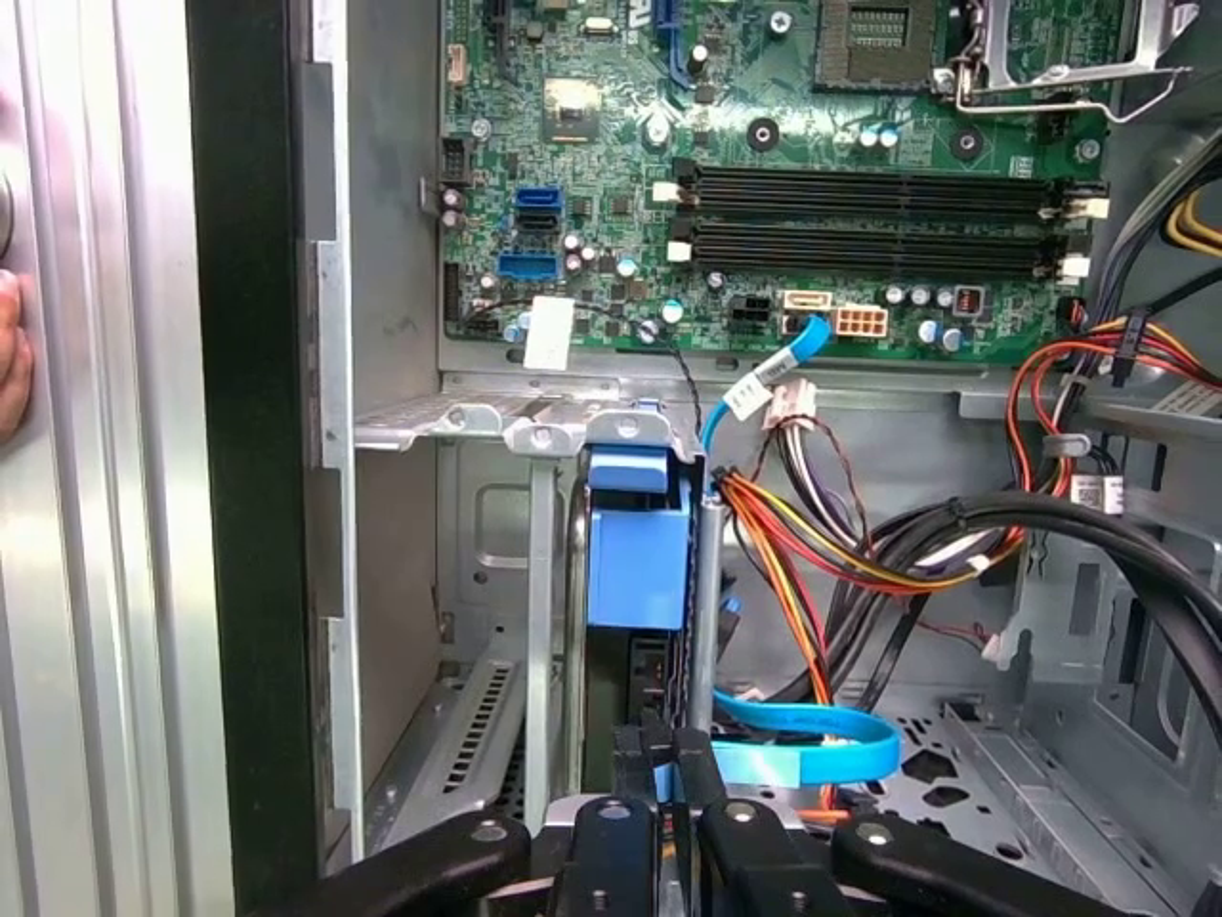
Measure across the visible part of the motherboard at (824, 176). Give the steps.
Actual size ≈ 23.7 cm
Edges: (442, 163), (1101, 186)
Size in the image = √((1101 − 442)² + (186 − 163)²) = 659 px
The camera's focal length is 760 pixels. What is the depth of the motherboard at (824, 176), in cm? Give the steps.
Depth = focal length × actual size / size in the image = 760 × 23.7 / 659 = 27.3 cm
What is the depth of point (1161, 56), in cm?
24.5
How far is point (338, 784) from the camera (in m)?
0.164
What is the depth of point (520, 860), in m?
0.101
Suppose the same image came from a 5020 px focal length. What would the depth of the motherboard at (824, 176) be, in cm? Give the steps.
Depth = focal length × actual size / size in the image = 5020 × 23.7 / 659 = 180.5 cm
